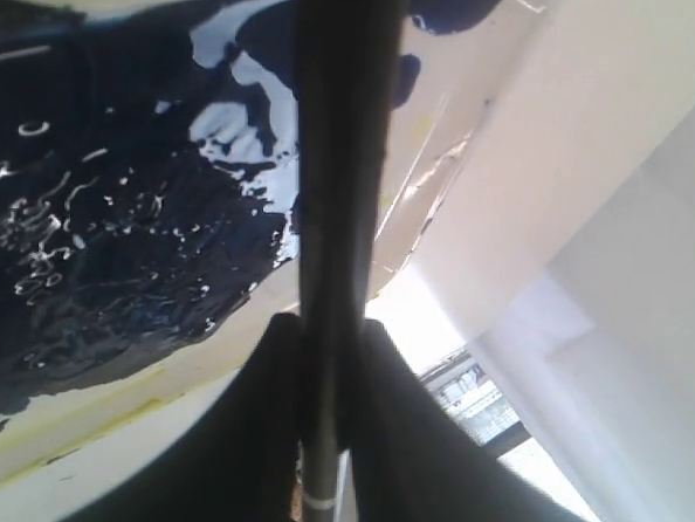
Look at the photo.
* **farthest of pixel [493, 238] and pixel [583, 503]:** pixel [583, 503]
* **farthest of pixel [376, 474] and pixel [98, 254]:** pixel [98, 254]
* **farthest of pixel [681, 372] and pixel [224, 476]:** pixel [681, 372]
